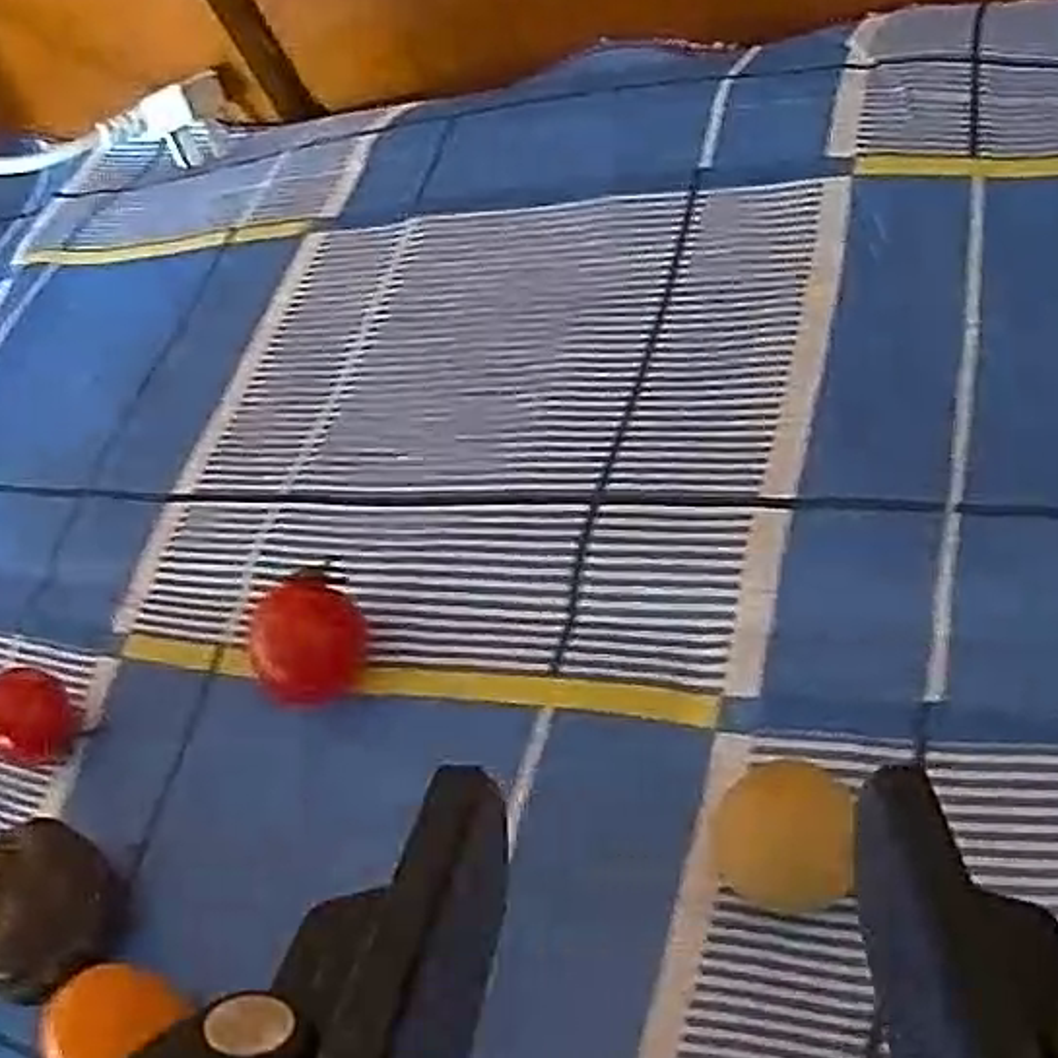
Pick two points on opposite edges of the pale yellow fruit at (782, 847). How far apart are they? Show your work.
True span ≈ 2.7 cm
Edges: (782, 760), (782, 913)
Apparent span = 913 - 760 = 153 px
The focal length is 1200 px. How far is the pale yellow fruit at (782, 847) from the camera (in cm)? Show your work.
Depth = focal length * true span / apparent span = 1200 * 2.7 / 153 = 21.2 cm
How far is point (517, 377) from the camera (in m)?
0.306
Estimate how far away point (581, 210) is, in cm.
33.9
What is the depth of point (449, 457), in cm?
29.6
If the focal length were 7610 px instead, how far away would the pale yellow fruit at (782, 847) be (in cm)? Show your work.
Depth = focal length * true span / apparent span = 7610 * 2.7 / 153 = 134.3 cm
